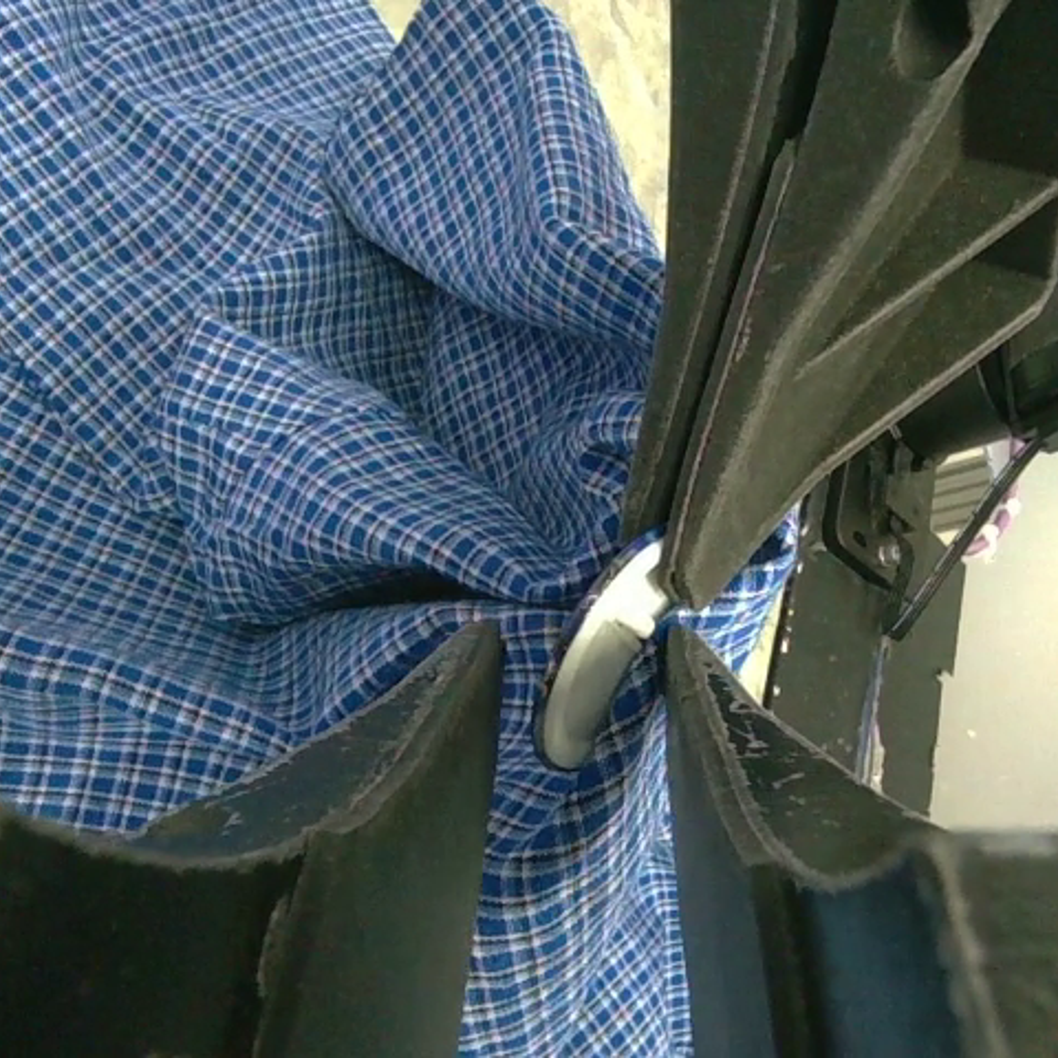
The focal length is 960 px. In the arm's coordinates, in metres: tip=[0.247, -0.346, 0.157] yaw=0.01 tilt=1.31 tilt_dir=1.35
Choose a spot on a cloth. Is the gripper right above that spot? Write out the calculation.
Cloth: at (179, 274)
Where the gripper would land: (259, 735)
Error right in the image ≈ -0.043 m
Error up in the image ≈ 0.119 m
Image right, in the arm's axes = (cos(yaw), sin(yaw)) = (cos(0.01), sin(0.01)) = (1.000, 0.010)
Image up, in the arm's axes = (-sin(yaw), cos(yaw)) = (-0.010, 1.000)
Move = error right × image right + error up × image up = -0.043 × (1.000, 0.010) + 0.119 × (-0.010, 1.000) = (-0.044, 0.119) m
Goal = tip + move = (0.247, -0.346) + (-0.044, 0.119) = (0.203, -0.227) m
Length of the move = √((-0.044)² + 0.119²) = 0.127 m
Lined up (within 0.02 m)? 0.127 ≥ 0.02, so no
